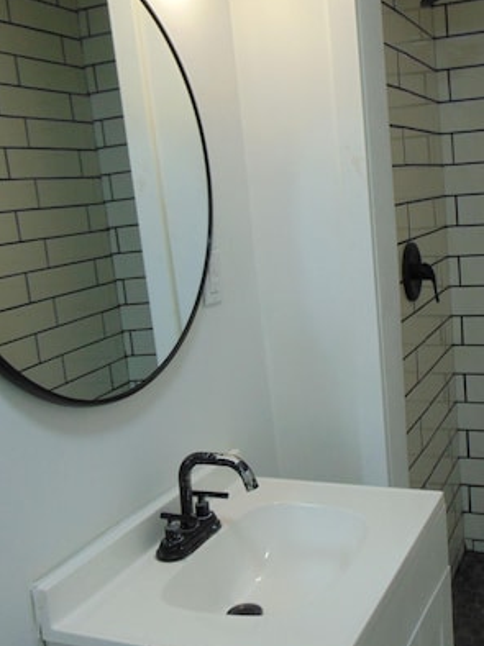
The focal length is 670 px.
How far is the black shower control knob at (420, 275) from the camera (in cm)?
181.6
